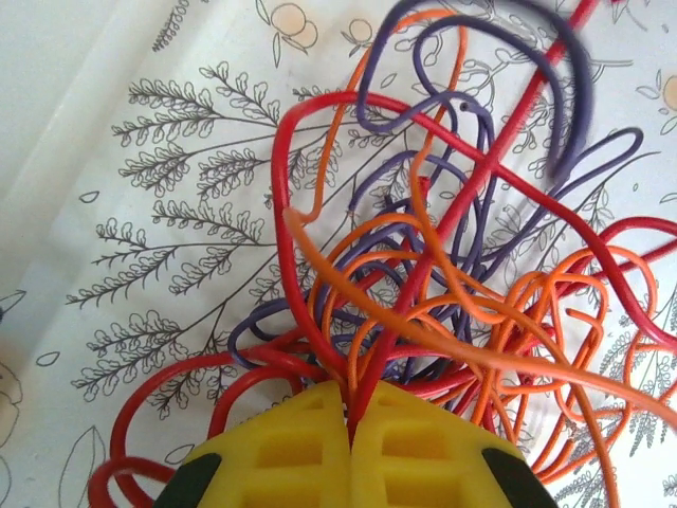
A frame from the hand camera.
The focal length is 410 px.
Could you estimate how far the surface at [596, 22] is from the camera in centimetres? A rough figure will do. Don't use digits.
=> fourteen centimetres
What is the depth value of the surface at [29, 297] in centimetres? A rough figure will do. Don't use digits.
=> nine centimetres
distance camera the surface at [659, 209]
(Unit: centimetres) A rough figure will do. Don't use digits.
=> fourteen centimetres
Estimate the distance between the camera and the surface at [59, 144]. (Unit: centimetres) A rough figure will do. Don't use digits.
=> nine centimetres
